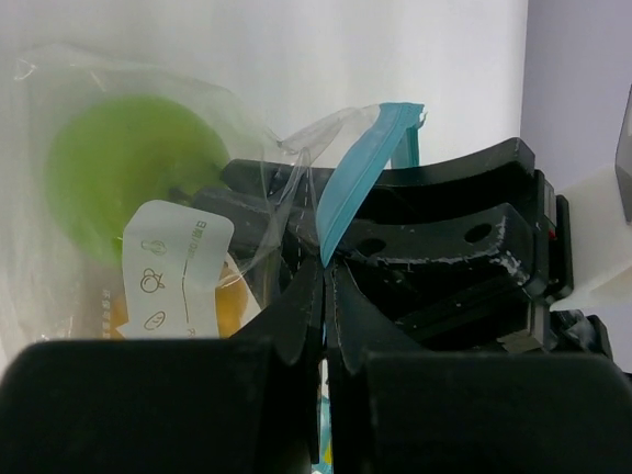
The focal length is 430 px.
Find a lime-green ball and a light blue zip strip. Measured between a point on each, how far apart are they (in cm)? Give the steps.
Lime-green ball: pixel (134, 150), depth ≈ 22.6 cm
Light blue zip strip: pixel (393, 136), depth ≈ 14.8 cm
Offset in the image plane ≈ 12.4 cm
Depth offset = 22.6 - 14.8 = 7.8 cm
Total distance = √(offset in the image plane² + depth offset²) = √(12.4² + 7.8²) = 14.6 cm
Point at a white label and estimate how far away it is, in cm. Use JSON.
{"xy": [176, 244], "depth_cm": 16.6}
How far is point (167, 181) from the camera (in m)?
0.238
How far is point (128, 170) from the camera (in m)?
0.225
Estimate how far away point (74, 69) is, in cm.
20.5
